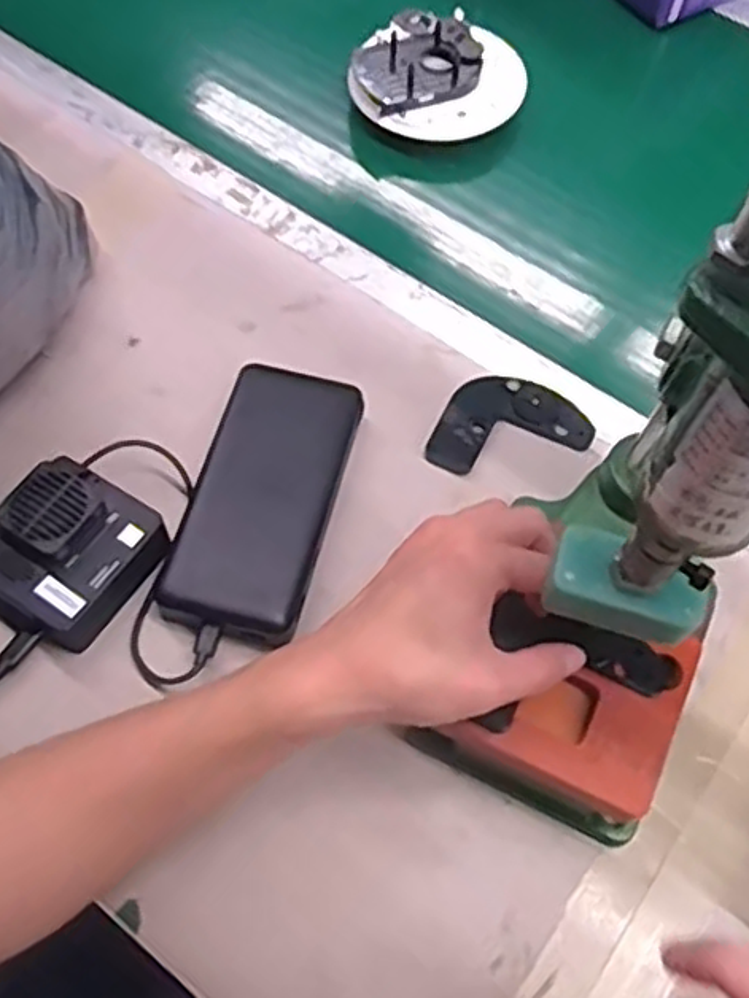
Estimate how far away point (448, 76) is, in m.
0.653
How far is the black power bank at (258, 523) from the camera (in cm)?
50.2
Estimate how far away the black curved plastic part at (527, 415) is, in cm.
54.2
